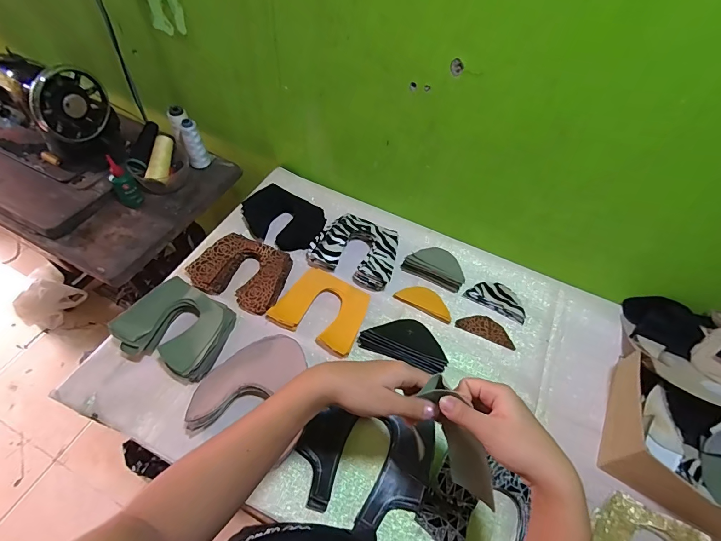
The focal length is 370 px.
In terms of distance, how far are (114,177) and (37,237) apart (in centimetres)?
18.8

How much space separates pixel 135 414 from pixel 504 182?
2.384 feet

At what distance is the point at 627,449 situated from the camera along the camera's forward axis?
0.51m

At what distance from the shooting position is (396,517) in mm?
504

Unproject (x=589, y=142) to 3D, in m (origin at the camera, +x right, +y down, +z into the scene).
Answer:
(0.341, -0.190, 0.547)

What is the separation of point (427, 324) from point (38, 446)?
135.9 cm

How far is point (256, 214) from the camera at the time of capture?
0.79 meters

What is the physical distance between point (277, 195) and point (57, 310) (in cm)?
119.0

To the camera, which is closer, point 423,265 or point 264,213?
point 423,265

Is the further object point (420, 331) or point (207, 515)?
point (420, 331)

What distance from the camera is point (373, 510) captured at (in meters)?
0.49

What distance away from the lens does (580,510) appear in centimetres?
28.4

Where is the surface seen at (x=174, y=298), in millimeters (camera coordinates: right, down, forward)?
(-313, 47, 620)

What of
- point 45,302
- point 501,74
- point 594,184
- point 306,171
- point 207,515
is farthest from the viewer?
point 45,302

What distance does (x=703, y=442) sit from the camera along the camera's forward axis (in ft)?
1.82

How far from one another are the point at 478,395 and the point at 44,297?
162.4cm

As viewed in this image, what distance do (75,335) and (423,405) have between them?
1.58 m

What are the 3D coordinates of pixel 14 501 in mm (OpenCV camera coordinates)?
(-1050, 700, 1115)

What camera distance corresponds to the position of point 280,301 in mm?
666

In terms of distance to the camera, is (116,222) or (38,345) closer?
(116,222)

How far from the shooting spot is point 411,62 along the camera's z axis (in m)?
0.58

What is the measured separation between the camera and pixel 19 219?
0.73 metres

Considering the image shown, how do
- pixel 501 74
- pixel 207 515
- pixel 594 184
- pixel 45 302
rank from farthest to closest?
1. pixel 45 302
2. pixel 594 184
3. pixel 501 74
4. pixel 207 515
